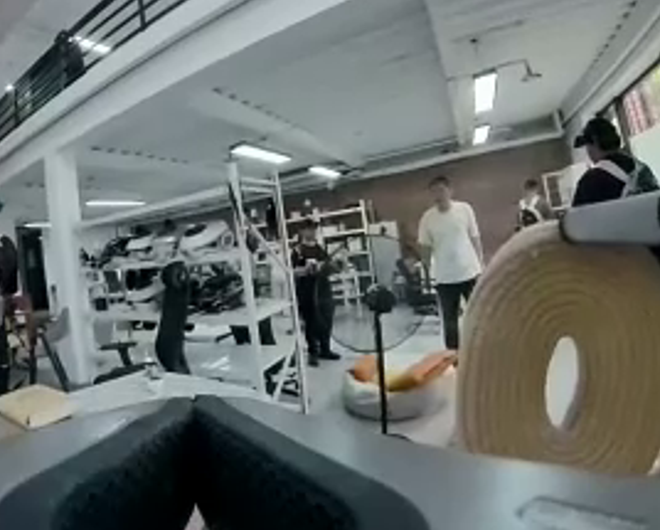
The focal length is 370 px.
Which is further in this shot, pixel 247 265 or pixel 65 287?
pixel 65 287

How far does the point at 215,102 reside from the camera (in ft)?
9.92

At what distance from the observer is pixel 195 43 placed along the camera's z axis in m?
2.02

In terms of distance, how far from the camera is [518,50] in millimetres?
3364

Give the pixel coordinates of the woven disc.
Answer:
(619,304)

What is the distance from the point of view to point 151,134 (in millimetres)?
3710

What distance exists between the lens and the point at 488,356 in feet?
0.93

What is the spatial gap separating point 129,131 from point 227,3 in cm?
228.9

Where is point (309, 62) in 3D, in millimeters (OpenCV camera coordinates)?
(-96, -1700, 2928)

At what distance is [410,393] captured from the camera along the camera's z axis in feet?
9.23

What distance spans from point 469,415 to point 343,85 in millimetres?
3794

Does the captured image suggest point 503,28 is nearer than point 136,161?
Yes

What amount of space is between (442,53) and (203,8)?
184.8 cm

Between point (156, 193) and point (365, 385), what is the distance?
16.200 feet

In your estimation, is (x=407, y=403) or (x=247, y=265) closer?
(x=247, y=265)

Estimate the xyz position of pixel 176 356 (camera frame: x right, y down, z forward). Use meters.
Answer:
(-0.837, 0.541, 1.970)

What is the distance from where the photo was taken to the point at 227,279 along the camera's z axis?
105.31 inches

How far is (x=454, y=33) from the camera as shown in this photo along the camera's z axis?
282.1cm
